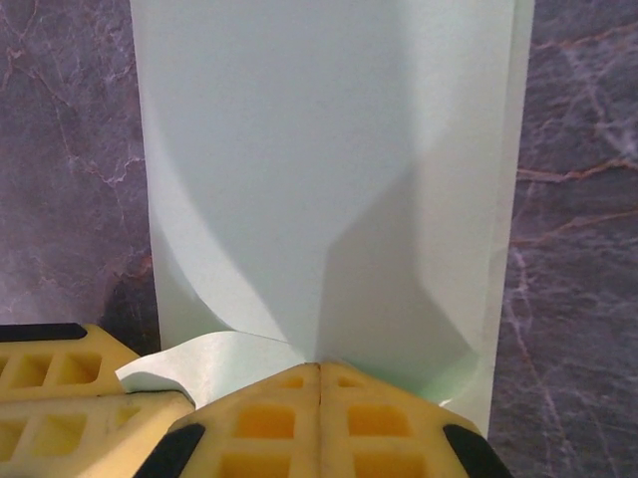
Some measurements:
What's the depth to pixel column 294, row 113, in metres? Use a full sentence.
Pixel column 294, row 113 is at a depth of 0.09 meters.
I'm checking: pixel column 250, row 270 further than 0.17 meters from the camera? Return a boolean.
false
From this vantage point, how far off is pixel column 37, row 229, in metres? Use a full sentence.
Seen from the camera, pixel column 37, row 229 lies at a depth of 0.16 meters.
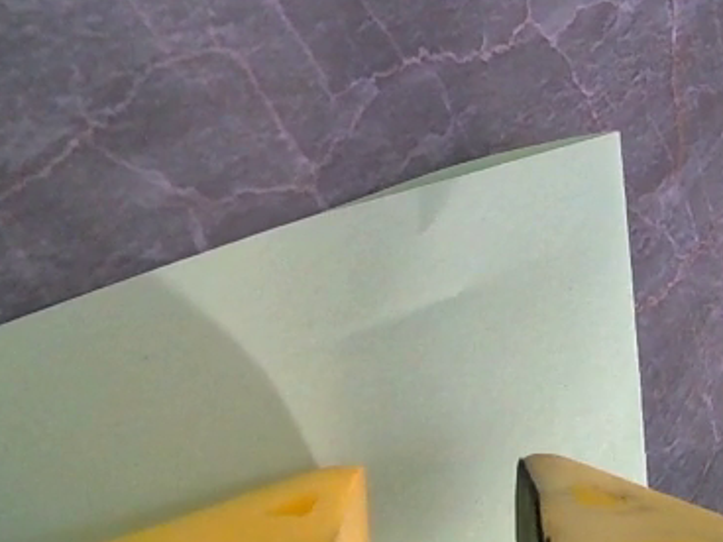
What's the depth to pixel column 584, row 154, in metres? Use a full sentence.
Pixel column 584, row 154 is at a depth of 0.11 meters.
I'm checking: pixel column 156, row 226 further than 0.057 meters from the camera? Return a boolean.
true
From this vantage point, how far off is pixel column 627, row 171, in metres? Use a full sentence.
Seen from the camera, pixel column 627, row 171 lies at a depth of 0.12 meters.
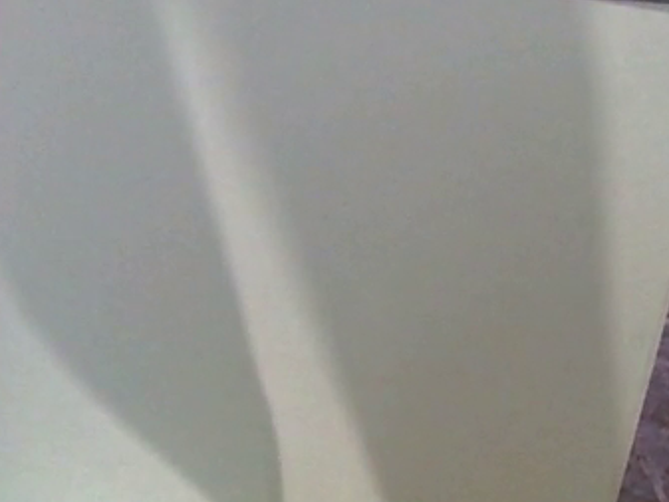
What's the depth to pixel column 247, row 120, in metres? Use a full sentence.
Pixel column 247, row 120 is at a depth of 0.11 meters.
I'm checking: pixel column 626, row 221 further than 0.04 meters from the camera? Return a boolean.
true
From this vantage point, how far off is pixel column 401, row 320, in metres? Use a full sentence.
Seen from the camera, pixel column 401, row 320 lies at a depth of 0.09 meters.
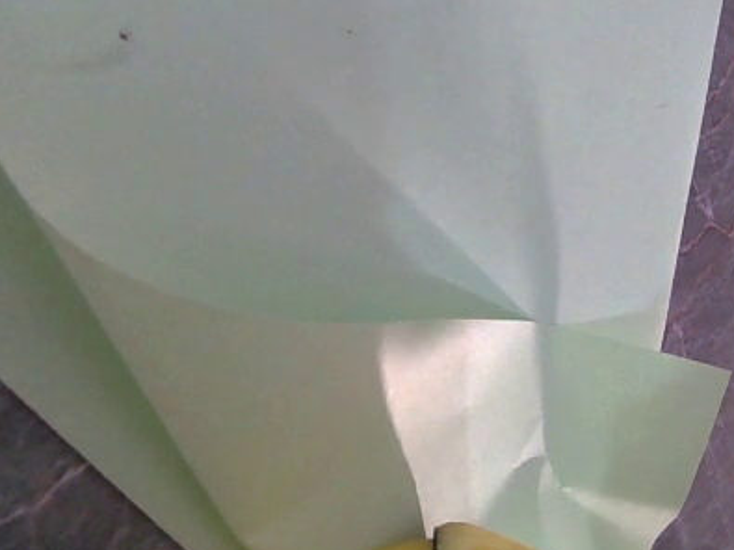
What's the depth to pixel column 0, row 359, in metres? Use a full sentence.
Pixel column 0, row 359 is at a depth of 0.06 meters.
I'm checking: pixel column 662, row 75 further than 0.05 meters from the camera? Return a boolean.
true
From this vantage point, how far off is pixel column 536, row 123, in metres? Use a full sentence.
Seen from the camera, pixel column 536, row 123 lies at a depth of 0.10 meters.
